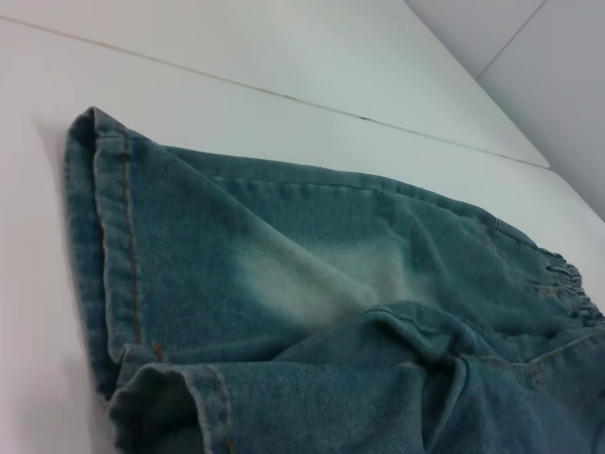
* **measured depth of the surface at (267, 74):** 0.542 m
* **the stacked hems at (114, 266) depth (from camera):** 0.276 m
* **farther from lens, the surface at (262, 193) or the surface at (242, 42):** The surface at (242, 42)
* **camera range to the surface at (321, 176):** 0.438 m
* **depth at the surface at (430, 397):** 0.319 m
